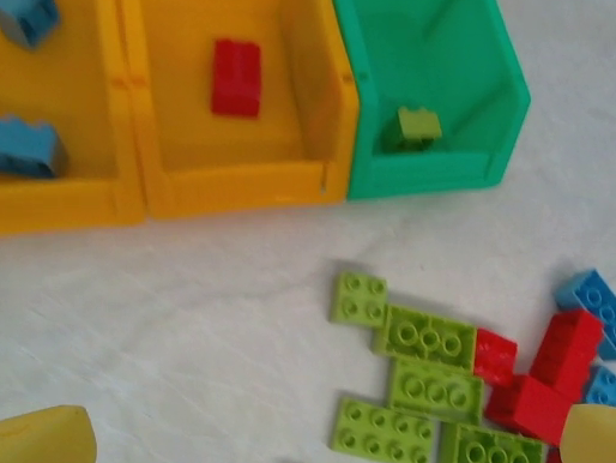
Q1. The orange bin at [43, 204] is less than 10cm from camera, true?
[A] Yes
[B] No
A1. B

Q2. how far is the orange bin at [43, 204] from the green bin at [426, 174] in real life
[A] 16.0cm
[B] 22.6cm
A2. B

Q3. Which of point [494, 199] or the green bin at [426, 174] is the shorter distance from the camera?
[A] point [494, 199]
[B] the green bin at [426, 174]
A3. B

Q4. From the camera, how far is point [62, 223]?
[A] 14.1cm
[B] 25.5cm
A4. B

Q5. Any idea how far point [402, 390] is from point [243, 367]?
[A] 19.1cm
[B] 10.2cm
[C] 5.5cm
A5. B

